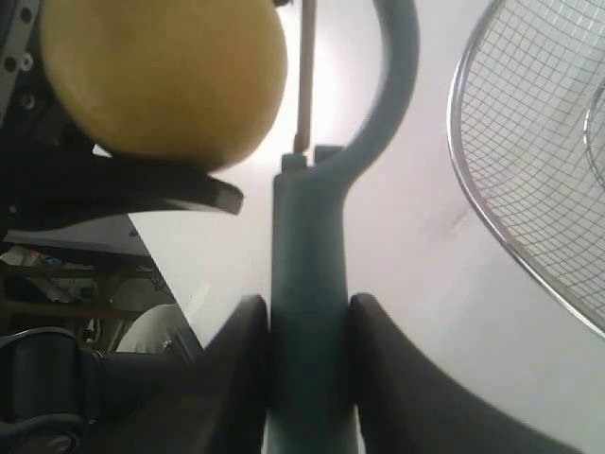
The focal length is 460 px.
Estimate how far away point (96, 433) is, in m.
0.382
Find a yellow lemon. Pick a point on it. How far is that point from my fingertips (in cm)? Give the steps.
Where the fingertips would meet: at (307, 338), depth ≈ 12.0 cm
Yellow lemon: at (180, 79), depth ≈ 10.0 cm
Forward = object depth - fingertip depth = 10.0 - 12.0 = -2.0 cm
Right of the fingertips ≈ -2.8 cm
Down from the fingertips ≈ -6.1 cm
Straight-line distance = √(forward² + right² + down²) = √((-2.0)² + (-2.8)² + (-6.1)²) = 7.0 cm
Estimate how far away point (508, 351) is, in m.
0.259
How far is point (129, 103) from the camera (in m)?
0.100
